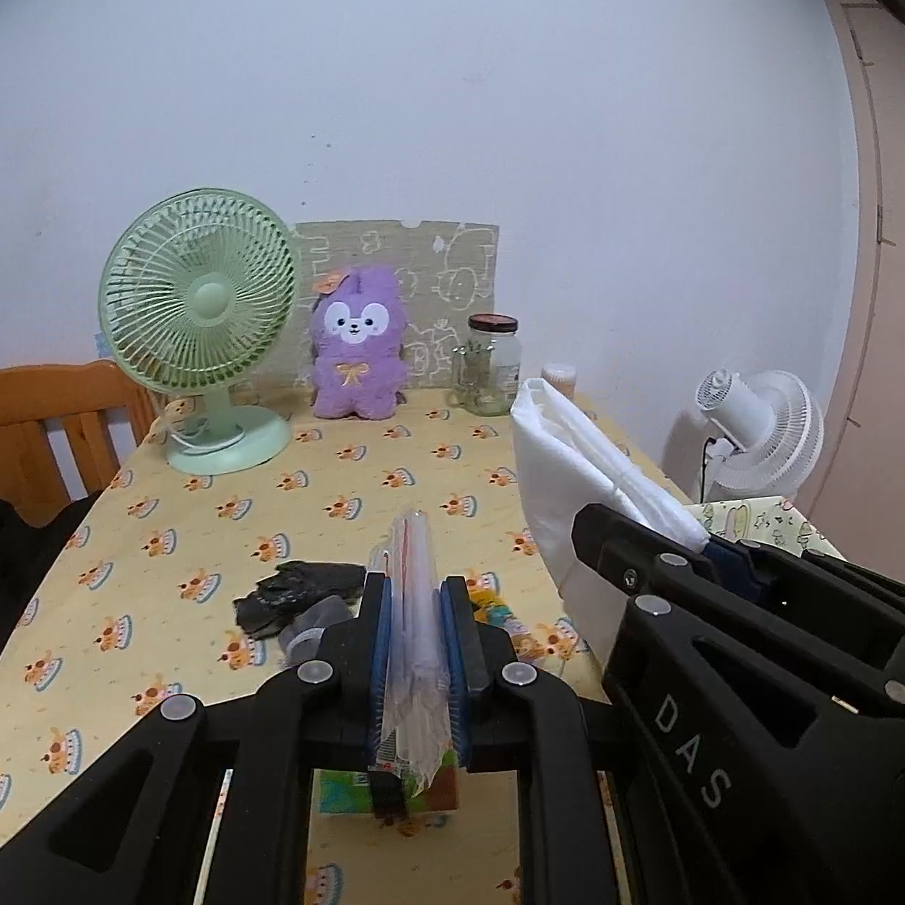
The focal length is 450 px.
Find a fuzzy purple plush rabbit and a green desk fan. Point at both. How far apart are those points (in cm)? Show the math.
Fuzzy purple plush rabbit: at (359, 323), depth ≈ 59.1 cm
Green desk fan: at (198, 287), depth ≈ 35.6 cm
Offset across the image ≈ 13.2 cm
Depth offset = 59.1 - 35.6 = 23.5 cm
Total distance = sqrt(offset across the image^2 + depth offset^2) = sqrt(13.2^2 + 23.5^2) = 27.0 cm
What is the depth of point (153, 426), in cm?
63.7
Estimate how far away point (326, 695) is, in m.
0.07
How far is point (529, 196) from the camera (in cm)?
59.3
